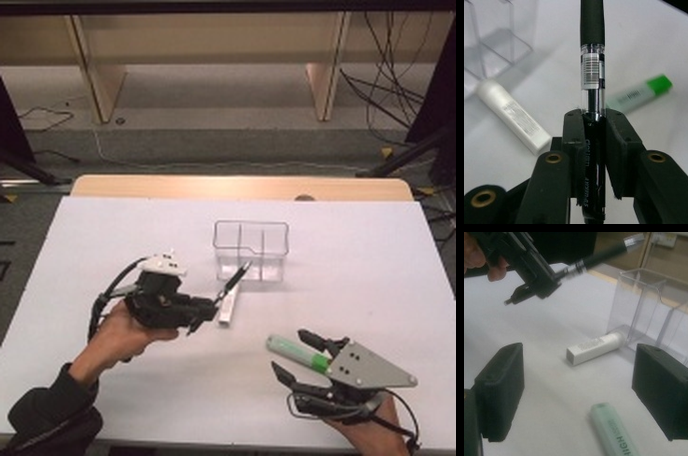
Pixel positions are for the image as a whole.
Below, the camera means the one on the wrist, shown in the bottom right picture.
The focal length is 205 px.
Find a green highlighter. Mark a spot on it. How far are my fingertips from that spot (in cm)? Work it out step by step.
Where the fingertips would meet: at (576, 355), depth ≈ 11.2 cm
Green highlighter: at (613, 428), depth ≈ 18.5 cm
Ahead = object depth - fingertip depth = 18.5 - 11.2 = 7.3 cm
Right of the fingertips ≈ 4.0 cm
Down from the fingertips ≈ 7.1 cm
Distance = √(ahead² + right² + down²) = √(7.3² + 4.0² + 7.1²) = 10.9 cm
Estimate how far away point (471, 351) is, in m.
0.279
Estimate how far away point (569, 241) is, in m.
1.336
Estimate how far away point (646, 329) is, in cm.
27.6
